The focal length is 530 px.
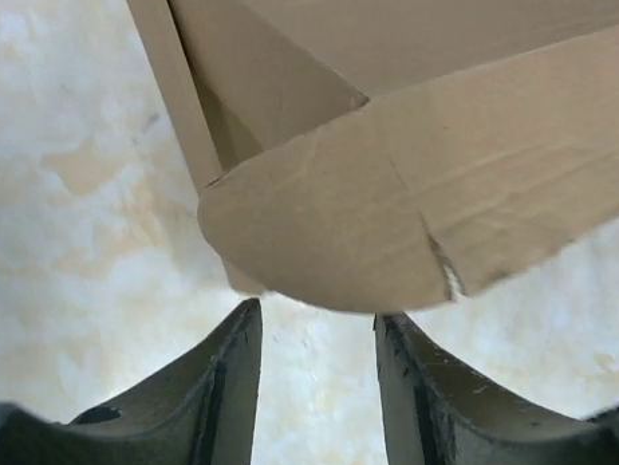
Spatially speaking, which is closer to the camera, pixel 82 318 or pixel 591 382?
pixel 82 318

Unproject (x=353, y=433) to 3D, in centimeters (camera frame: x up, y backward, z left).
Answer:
(-13.6, -34.9, -2.9)

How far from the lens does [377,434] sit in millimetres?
356

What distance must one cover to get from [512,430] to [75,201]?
0.904 feet

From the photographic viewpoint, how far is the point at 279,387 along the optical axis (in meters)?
0.33

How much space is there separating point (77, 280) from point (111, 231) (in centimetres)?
3.3

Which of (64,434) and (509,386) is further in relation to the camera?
(509,386)

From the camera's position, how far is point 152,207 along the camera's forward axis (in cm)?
30.4

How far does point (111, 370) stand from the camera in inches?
11.44

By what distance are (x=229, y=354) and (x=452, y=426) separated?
0.05 meters

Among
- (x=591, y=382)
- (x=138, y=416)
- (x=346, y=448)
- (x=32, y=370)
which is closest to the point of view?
(x=138, y=416)

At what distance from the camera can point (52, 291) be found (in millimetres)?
281

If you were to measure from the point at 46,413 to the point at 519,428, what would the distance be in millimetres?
279

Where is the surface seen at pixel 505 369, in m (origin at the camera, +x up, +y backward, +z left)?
(-0.108, -0.404, -0.155)

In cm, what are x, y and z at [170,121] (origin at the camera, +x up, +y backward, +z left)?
(6.5, -31.1, 8.1)

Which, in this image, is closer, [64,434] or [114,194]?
[64,434]

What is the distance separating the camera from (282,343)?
331 millimetres

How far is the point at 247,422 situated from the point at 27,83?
0.25 meters

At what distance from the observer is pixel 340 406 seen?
346 millimetres

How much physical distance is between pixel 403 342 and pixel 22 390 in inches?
9.60

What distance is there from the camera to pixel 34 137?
28.2cm

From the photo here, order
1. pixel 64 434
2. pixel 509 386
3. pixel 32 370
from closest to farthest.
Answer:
pixel 64 434
pixel 32 370
pixel 509 386

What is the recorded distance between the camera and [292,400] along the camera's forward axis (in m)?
0.33
